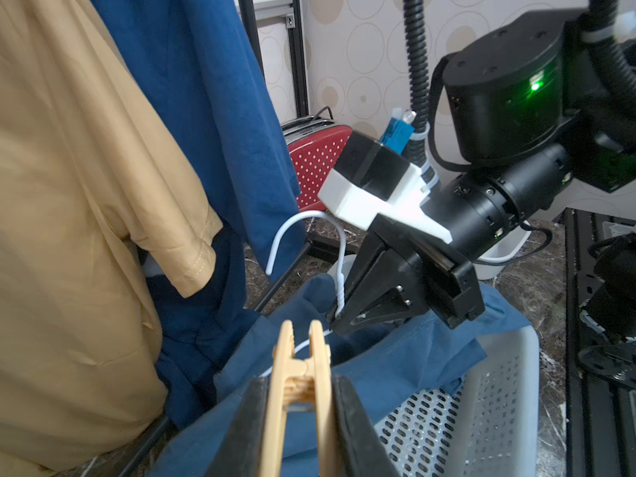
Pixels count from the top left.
From the camera's point of view, is the orange-yellow clothespin near (300,367) more than 0.06 m away?
yes
Out of point (614,356) and point (117,427), which one is the farther away?
point (614,356)
I'd like the distance from the camera to point (173,390).
roughly 0.341 m
Please tell me the depth of point (250,295) as seen from the camera.
roughly 0.539 m
what depth is point (16,123) at
roughly 0.154 m
What is the depth value of point (386,421)?
roughly 0.361 m
So is point (109,217) further from the camera than 0.4 m, would you say?
no
In the actual world, point (614,356) is how far from the orange-yellow clothespin near (300,367)?
roughly 0.532 m
